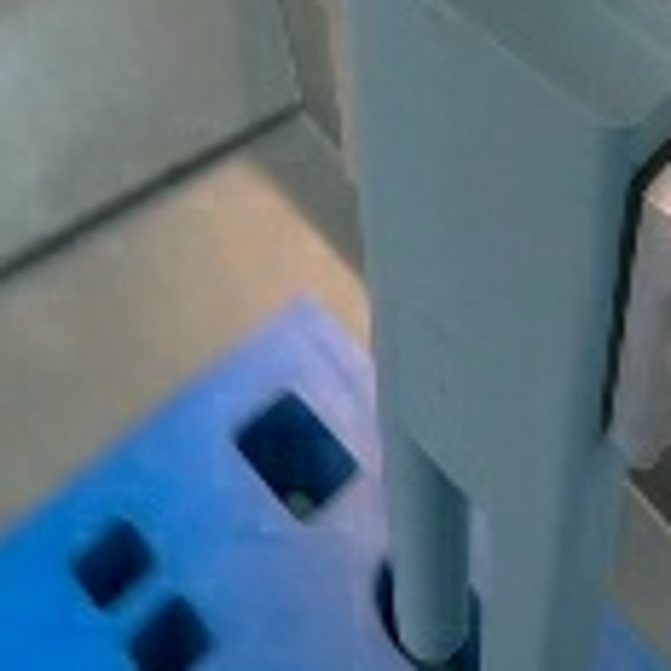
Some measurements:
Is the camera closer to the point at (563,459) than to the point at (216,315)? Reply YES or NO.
YES
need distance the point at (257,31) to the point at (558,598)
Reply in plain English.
400mm or so.
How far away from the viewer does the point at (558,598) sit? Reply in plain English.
Roughly 159mm.
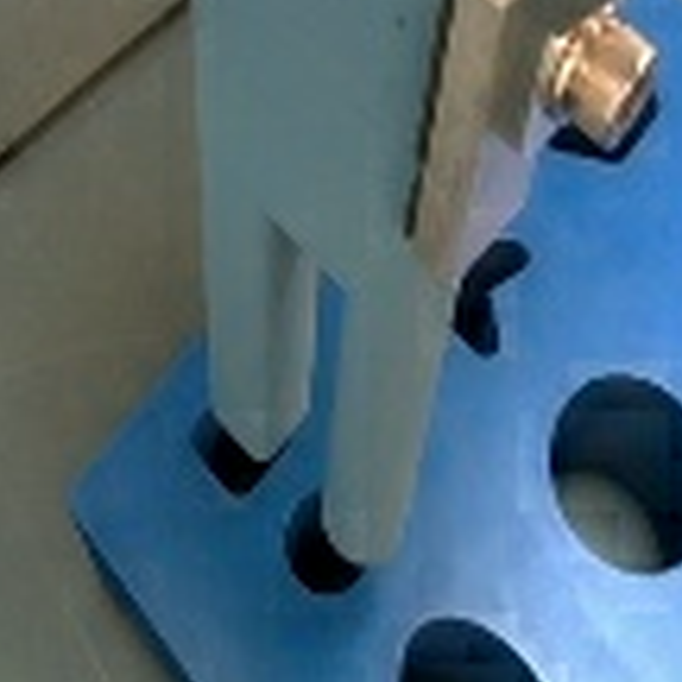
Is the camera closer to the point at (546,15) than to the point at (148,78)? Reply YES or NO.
YES
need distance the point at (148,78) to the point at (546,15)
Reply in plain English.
293mm or so.
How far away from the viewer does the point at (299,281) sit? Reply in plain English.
Roughly 193mm.
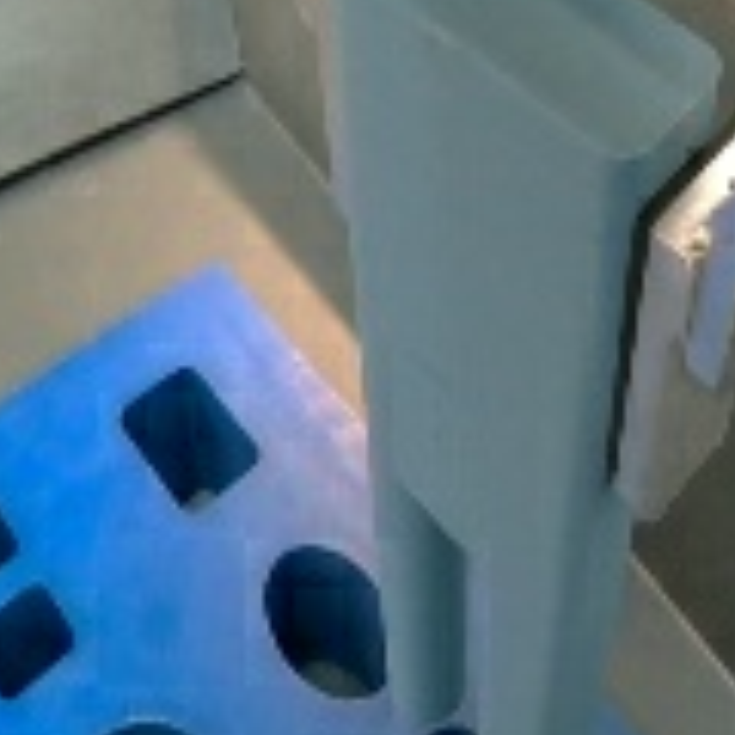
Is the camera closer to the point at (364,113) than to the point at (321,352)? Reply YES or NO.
YES
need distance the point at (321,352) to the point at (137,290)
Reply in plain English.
83mm or so.
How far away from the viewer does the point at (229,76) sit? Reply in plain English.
Roughly 500mm.
